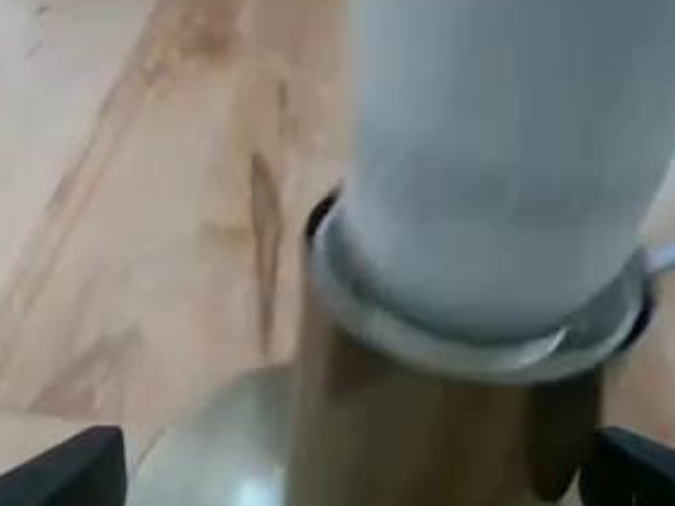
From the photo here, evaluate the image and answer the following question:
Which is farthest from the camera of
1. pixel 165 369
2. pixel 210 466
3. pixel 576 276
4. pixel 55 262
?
pixel 55 262

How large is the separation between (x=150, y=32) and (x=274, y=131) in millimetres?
100

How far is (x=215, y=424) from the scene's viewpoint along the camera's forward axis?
16.6cm

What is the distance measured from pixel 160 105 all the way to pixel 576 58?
0.24 metres

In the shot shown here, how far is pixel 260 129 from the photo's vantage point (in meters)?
0.28

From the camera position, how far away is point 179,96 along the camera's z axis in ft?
0.95

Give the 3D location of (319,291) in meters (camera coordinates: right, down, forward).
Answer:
(-0.002, 0.005, 0.090)

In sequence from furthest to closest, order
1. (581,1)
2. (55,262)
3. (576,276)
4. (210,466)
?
1. (55,262)
2. (210,466)
3. (576,276)
4. (581,1)

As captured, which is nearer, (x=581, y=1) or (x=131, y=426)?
(x=581, y=1)

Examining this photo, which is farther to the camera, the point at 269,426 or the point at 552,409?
the point at 269,426

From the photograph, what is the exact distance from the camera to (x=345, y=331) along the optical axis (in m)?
0.09

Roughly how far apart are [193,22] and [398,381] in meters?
0.29

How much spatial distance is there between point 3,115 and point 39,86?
24 mm

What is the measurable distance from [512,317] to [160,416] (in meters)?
0.10

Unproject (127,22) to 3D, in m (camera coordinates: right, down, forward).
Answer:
(-0.092, -0.100, 0.342)

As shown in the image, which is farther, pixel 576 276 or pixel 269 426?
pixel 269 426

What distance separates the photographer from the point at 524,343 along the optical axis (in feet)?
0.29

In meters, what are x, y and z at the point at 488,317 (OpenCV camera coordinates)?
(0.016, 0.007, 0.084)

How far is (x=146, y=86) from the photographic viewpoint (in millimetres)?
296

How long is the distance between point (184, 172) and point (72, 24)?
129 millimetres

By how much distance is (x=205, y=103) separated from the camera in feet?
0.95

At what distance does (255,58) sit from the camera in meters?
0.32

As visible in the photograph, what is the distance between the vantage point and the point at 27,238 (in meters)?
0.21
